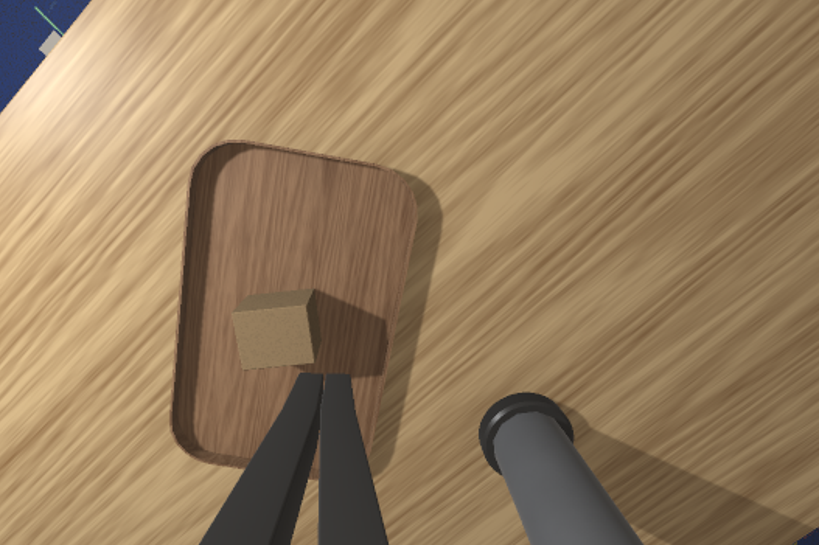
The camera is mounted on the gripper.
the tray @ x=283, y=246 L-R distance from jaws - 6.0 cm left
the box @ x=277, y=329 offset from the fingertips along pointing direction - 22.3 cm
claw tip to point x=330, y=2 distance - 34.2 cm
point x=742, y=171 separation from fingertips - 44.7 cm
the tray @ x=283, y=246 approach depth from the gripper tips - 27.7 cm
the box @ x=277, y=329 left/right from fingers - 5.9 cm left
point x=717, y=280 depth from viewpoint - 42.5 cm
